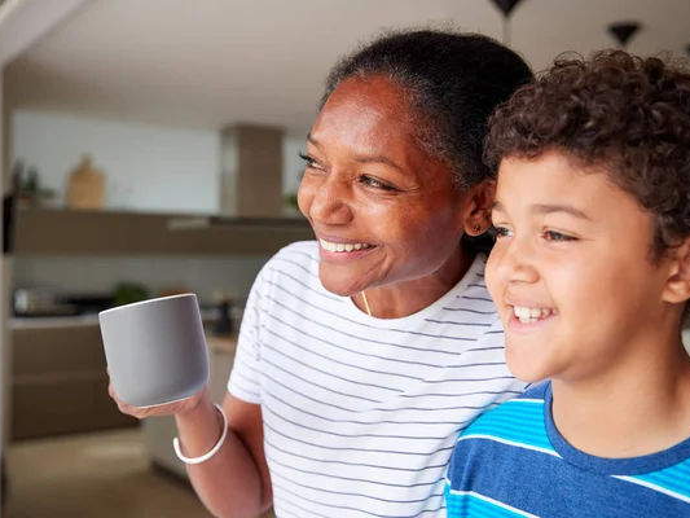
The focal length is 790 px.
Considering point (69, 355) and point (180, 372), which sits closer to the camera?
point (180, 372)

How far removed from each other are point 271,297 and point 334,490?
11.7 inches

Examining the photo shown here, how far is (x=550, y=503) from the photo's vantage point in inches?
29.6

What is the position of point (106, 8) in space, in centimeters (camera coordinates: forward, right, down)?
(391, -119, -125)

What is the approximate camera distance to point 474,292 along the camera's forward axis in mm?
1013

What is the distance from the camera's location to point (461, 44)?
91cm

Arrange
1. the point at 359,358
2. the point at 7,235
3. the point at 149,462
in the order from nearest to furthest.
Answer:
the point at 359,358
the point at 7,235
the point at 149,462

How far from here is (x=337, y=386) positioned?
105 cm

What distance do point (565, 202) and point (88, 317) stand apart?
20.9 feet

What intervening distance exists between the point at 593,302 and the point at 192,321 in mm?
447

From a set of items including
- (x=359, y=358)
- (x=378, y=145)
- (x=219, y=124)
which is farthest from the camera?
(x=219, y=124)

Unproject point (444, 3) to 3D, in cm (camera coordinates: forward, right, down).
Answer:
(385, 49, -125)

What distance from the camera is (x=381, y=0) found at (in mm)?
3782

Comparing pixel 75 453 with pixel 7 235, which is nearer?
pixel 7 235

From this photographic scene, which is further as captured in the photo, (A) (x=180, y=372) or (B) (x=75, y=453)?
(B) (x=75, y=453)

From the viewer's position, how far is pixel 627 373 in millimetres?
721

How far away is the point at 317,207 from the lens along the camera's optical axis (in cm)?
87

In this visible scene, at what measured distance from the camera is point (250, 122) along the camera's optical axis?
22.9 feet

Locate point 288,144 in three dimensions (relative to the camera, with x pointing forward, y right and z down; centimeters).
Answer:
(820, -59, -120)

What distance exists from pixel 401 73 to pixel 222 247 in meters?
6.61

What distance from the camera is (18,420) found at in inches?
237

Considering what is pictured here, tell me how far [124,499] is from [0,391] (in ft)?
3.75

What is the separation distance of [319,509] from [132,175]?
6.72 metres
